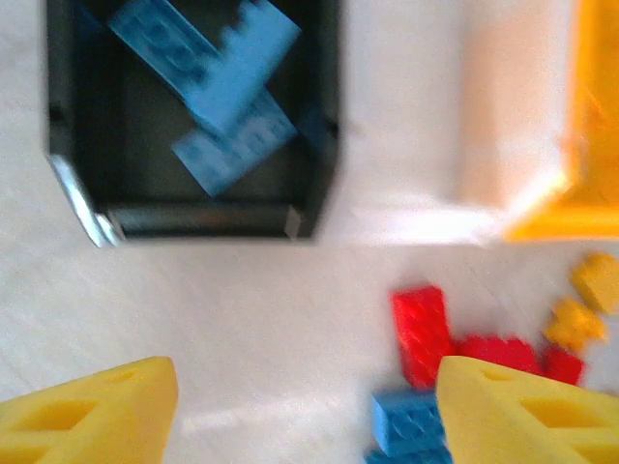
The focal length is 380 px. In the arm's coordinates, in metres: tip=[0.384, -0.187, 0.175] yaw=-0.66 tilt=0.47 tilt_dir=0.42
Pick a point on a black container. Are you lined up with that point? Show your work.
Black container: pixel (117, 120)
Spot straight below the gripper: (248, 278)
Gap right in the image ≈ -0.072 m
Gap up in the image ≈ 0.093 m
Image right, in the arm's axes = (cos(yaw), sin(yaw)) = (cos(-0.66), sin(-0.66)) = (0.790, -0.613)
Image up, in the arm's axes = (-sin(yaw), cos(yaw)) = (0.613, 0.790)
Move = gap right × image right + gap up × image up = -0.072 × (0.790, -0.613) + 0.093 × (0.613, 0.790) = (0.000, 0.118) m
Goal = tip + move = (0.384, -0.187) + (0.000, 0.118) = (0.384, -0.069) m
Distance to move = √(0.000² + 0.118²) = 0.118 m
Lined up (within 0.02 m)? 0.118 ≥ 0.02, so no
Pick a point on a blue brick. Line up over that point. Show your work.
Blue brick: pixel (407, 418)
Spot straight below the gripper: (248, 278)
Gap right in the image ≈ 0.102 m
Gap up in the image ≈ -0.097 m
Image right, in the arm's axes = (cos(yaw), sin(yaw)) = (cos(-0.66), sin(-0.66)) = (0.790, -0.613)
Image up, in the arm's axes = (-sin(yaw), cos(yaw)) = (0.613, 0.790)
Move = gap right × image right + gap up × image up = 0.102 × (0.790, -0.613) + (-0.097) × (0.613, 0.790) = (0.021, -0.139) m
Goal = tip + move = (0.384, -0.187) + (0.021, -0.139) = (0.405, -0.326) m
Distance to move = √(0.021² + (-0.139)²) = 0.141 m
Lined up before the move (within 0.02 m)? 0.141 ≥ 0.02, so no
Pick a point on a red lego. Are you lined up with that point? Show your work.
Red lego: pixel (422, 329)
Spot straight below the gripper: (248, 278)
Gap right in the image ≈ 0.110 m
Gap up in the image ≈ -0.036 m
Image right, in the arm's axes = (cos(yaw), sin(yaw)) = (cos(-0.66), sin(-0.66)) = (0.790, -0.613)
Image up, in the arm's axes = (-sin(yaw), cos(yaw)) = (0.613, 0.790)
Move = gap right × image right + gap up × image up = 0.110 × (0.790, -0.613) + (-0.036) × (0.613, 0.790) = (0.065, -0.096) m
Goal = tip + move = (0.384, -0.187) + (0.065, -0.096) = (0.449, -0.283) m
Distance to move = √(0.065² + (-0.096)²) = 0.116 m
Lined up (within 0.02 m)? 0.116 ≥ 0.02, so no
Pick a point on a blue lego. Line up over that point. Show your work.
Blue lego: pixel (254, 50)
Spot straight below the gripper: (248, 278)
Gap right in the image ≈ 0.000 m
Gap up in the image ≈ 0.121 m
Image right, in the arm's axes = (cos(yaw), sin(yaw)) = (cos(-0.66), sin(-0.66)) = (0.790, -0.613)
Image up, in the arm's axes = (-sin(yaw), cos(yaw)) = (0.613, 0.790)
Move = gap right × image right + gap up × image up = 0.000 × (0.790, -0.613) + 0.121 × (0.613, 0.790) = (0.074, 0.096) m
Goal = tip + move = (0.384, -0.187) + (0.074, 0.096) = (0.458, -0.091) m
Distance to move = √(0.074² + 0.096²) = 0.121 m
Lined up before the move (within 0.02 m)? 0.121 ≥ 0.02, so no
